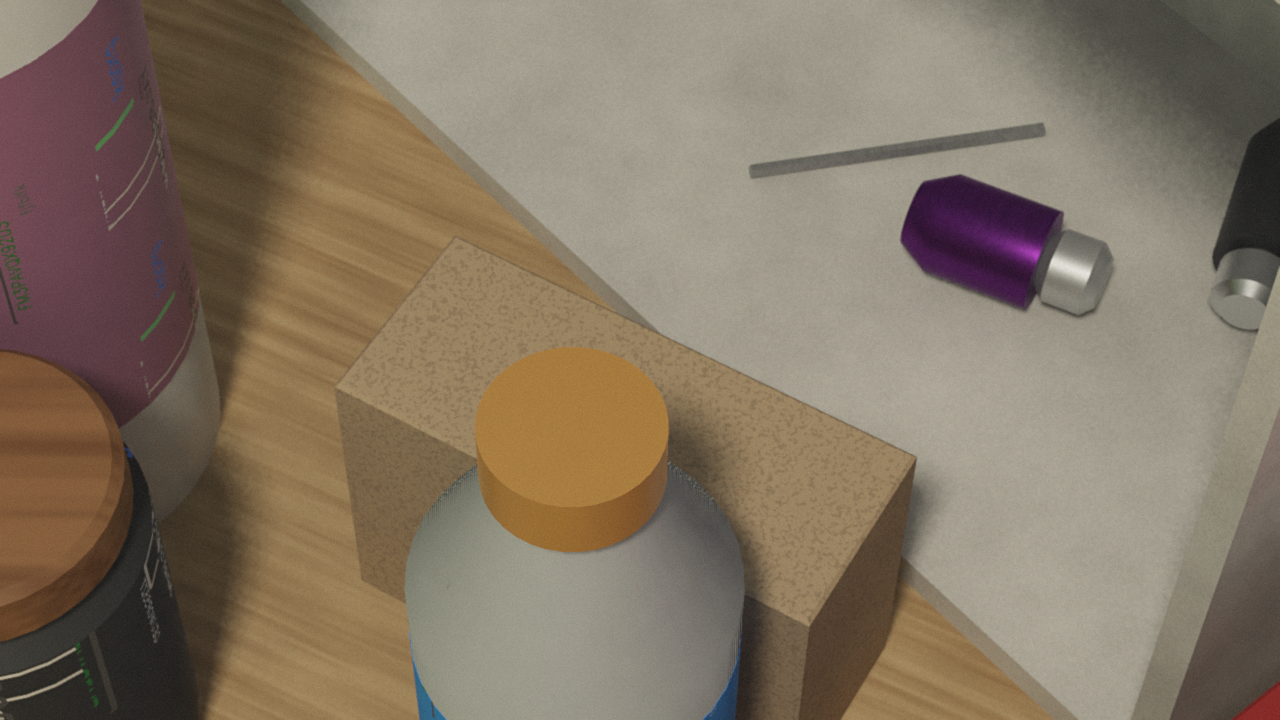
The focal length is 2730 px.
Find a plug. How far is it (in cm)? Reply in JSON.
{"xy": [1003, 245], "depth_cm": 59.9}
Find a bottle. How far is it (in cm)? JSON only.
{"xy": [574, 561], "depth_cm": 42.9}
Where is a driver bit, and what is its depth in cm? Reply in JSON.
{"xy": [896, 150], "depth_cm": 63.8}
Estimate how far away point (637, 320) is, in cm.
61.6
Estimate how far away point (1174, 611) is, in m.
0.500
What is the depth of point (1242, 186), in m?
0.615
